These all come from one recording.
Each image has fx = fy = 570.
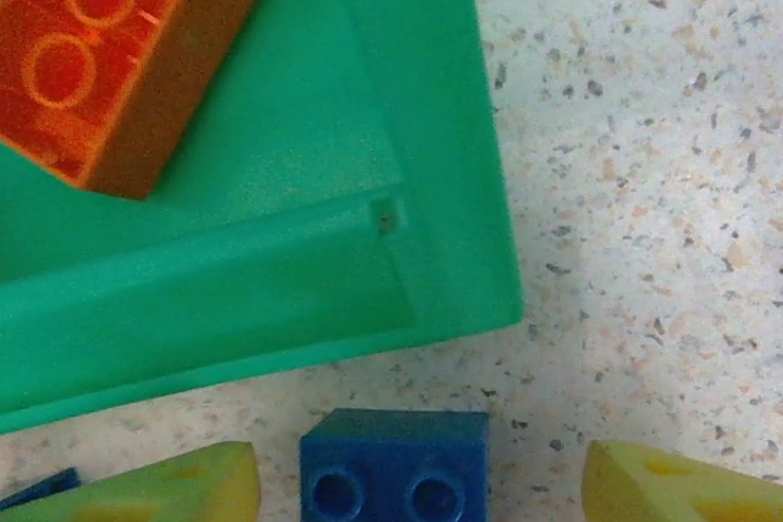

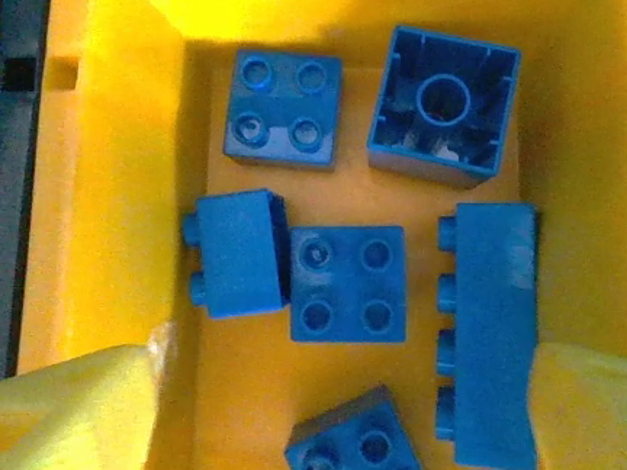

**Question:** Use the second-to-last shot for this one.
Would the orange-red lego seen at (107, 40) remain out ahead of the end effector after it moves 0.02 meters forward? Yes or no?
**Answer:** Yes.

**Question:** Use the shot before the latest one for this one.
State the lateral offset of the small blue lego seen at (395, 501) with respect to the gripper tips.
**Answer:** I'd say 0.004 meters to the left.

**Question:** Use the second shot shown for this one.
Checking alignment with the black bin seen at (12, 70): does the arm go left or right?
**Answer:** For the black bin seen at (12, 70), it's left.

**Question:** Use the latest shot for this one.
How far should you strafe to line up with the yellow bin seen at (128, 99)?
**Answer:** 0.046 meters to the left, approximately.

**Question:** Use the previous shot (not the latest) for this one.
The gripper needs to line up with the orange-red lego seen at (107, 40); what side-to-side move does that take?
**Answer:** Best guess: 0.056 meters to the left.

